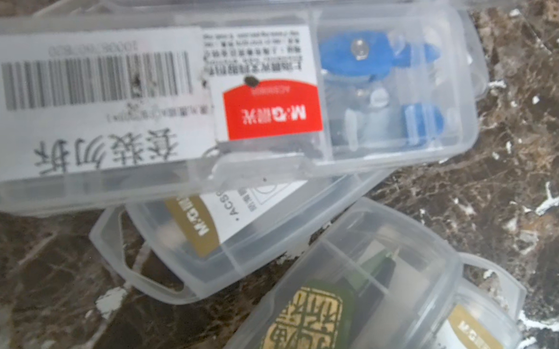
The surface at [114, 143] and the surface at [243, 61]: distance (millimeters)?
35 millimeters.
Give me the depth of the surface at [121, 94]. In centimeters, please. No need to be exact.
8 centimeters.
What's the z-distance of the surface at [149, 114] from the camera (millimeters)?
81 millimeters.
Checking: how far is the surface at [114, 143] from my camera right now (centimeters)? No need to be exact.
8 centimeters.
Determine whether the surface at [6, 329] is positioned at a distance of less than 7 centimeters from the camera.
No.
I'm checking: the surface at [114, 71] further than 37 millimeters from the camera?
Yes.
